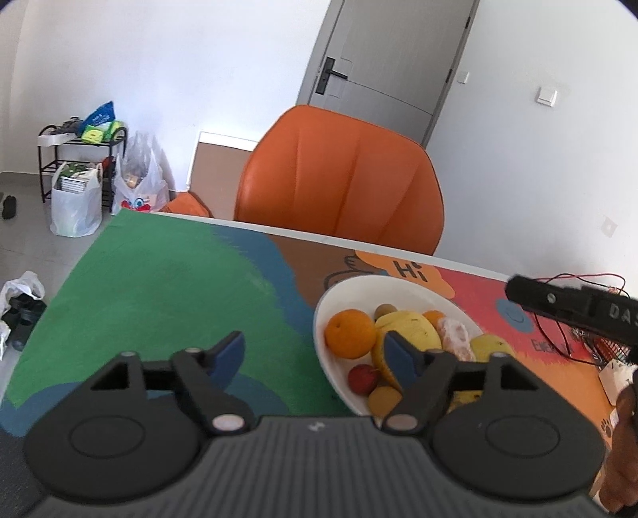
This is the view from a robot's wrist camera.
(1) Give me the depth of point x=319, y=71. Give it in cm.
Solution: 141.0
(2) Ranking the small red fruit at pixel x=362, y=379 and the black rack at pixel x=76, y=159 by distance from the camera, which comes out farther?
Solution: black rack
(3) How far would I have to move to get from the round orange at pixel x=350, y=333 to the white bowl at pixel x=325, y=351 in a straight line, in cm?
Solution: 2.3
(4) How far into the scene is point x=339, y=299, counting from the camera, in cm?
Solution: 27.5
